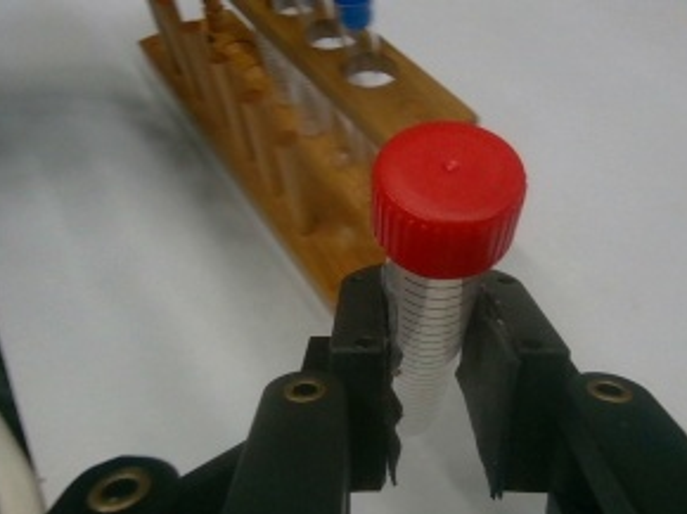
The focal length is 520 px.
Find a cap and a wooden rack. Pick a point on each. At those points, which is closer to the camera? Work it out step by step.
Cap: at (448, 169), depth ≈ 6.1 cm
Wooden rack: at (297, 166), depth ≈ 20.8 cm
Depths: 6.1 < 20.8
Closer to the camera: cap
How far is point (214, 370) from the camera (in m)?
0.223
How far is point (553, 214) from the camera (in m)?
0.271
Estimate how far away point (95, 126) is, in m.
0.308
